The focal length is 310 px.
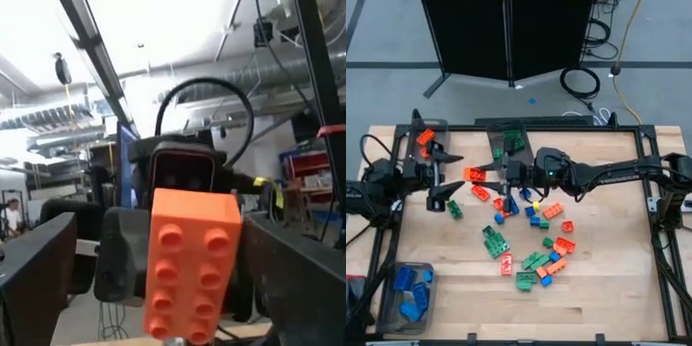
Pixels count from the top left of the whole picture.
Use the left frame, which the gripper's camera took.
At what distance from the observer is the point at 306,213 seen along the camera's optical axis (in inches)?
201.25

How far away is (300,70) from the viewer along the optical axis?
3.91m

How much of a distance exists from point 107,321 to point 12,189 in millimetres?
3058

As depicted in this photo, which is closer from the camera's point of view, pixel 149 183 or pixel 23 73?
pixel 149 183

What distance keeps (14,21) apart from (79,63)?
3.107ft

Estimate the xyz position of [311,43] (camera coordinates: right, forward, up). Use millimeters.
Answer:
(297, 715, 282)

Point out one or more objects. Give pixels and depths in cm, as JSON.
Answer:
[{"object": "brick", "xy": [193, 264], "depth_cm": 11.8}]

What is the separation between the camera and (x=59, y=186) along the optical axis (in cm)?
525.5

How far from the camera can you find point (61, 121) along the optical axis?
4588 millimetres

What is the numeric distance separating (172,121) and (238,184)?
488.9cm

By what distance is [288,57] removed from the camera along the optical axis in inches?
154.97

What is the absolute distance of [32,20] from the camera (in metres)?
3.02

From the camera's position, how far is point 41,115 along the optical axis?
14.550 feet

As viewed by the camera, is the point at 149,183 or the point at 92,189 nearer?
the point at 149,183

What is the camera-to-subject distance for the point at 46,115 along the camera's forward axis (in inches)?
175.60

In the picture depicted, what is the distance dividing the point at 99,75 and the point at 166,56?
1686 mm

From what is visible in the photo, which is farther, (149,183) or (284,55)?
(284,55)

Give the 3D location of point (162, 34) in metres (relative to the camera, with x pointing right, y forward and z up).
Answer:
(-0.128, 3.616, 1.592)
